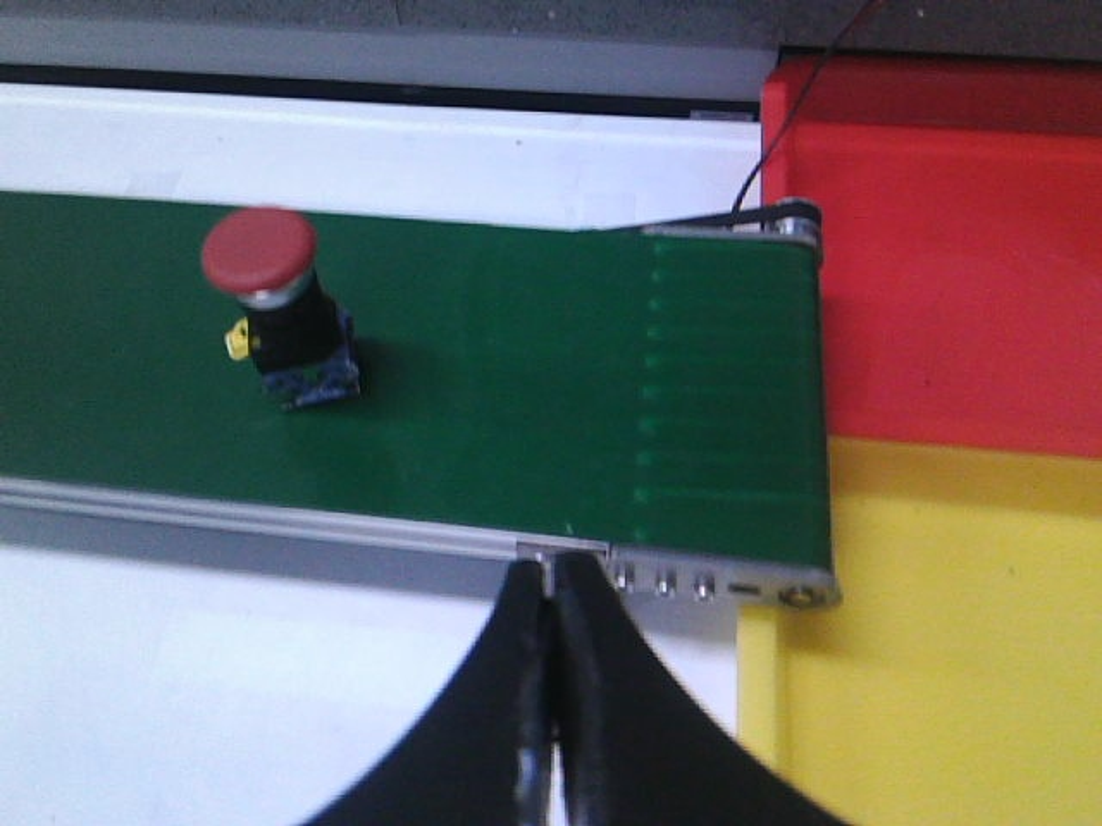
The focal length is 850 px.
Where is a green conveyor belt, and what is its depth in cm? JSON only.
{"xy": [591, 386], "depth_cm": 34.0}
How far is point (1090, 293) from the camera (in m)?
0.433
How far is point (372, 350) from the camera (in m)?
0.355
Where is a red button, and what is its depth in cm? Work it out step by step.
Location: (259, 248)
Edges: (202, 250), (314, 250)
Size in pixels = 314 - 202 = 112 px
True size ~ 3.8 cm
Distance from the camera = focal length * true size / size in pixels = 850 * 3.8 / 112 = 28.8 cm
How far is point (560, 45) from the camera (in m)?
0.510
